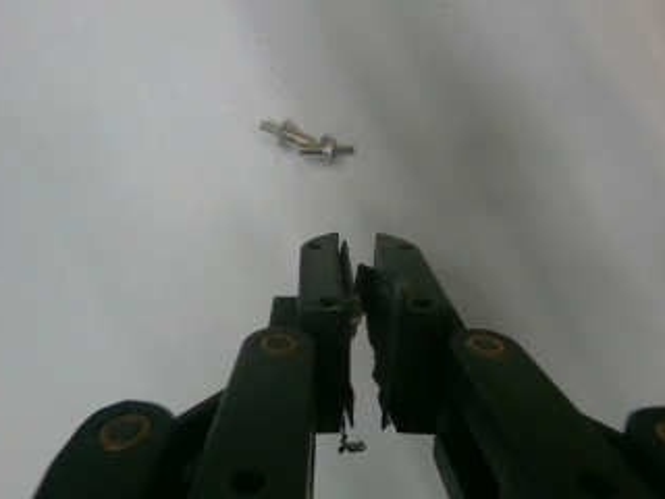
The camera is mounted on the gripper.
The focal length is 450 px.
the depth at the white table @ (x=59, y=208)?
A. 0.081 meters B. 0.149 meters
B. 0.149 meters
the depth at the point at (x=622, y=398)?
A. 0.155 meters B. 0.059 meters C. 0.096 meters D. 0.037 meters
A. 0.155 meters
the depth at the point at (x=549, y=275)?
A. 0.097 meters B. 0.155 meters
B. 0.155 meters
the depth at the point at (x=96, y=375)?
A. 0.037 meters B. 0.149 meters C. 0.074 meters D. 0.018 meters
B. 0.149 meters
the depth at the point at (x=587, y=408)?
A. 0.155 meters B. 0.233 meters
A. 0.155 meters
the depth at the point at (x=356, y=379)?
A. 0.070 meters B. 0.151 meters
B. 0.151 meters
